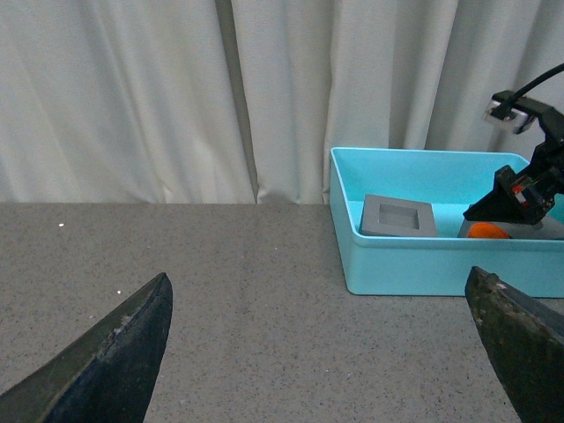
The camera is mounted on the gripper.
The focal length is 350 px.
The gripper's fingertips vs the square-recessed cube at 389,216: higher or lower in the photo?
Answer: lower
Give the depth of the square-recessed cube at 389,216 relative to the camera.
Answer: approximately 0.47 m
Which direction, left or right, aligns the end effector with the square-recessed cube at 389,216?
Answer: right
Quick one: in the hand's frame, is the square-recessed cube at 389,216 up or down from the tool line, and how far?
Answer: down by 0.17 m
